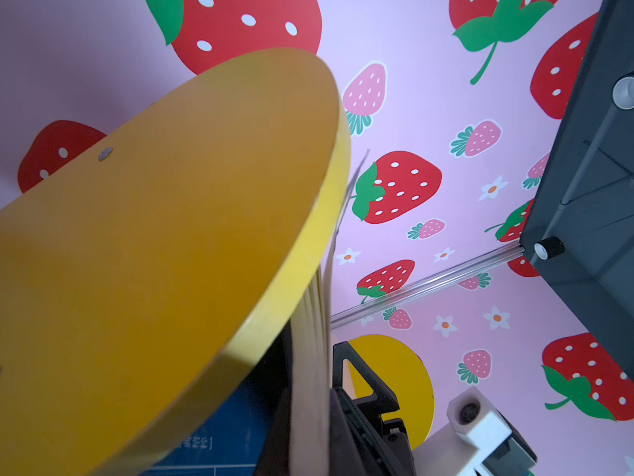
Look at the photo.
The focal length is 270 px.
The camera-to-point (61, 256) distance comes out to 11 centimetres.
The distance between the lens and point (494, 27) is 38 centimetres.
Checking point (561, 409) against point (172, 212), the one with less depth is point (172, 212).
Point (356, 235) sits 62 centimetres from the camera.
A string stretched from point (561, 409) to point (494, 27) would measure 73 centimetres.
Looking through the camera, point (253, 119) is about 10 centimetres away.
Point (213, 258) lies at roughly 7 centimetres from the camera.
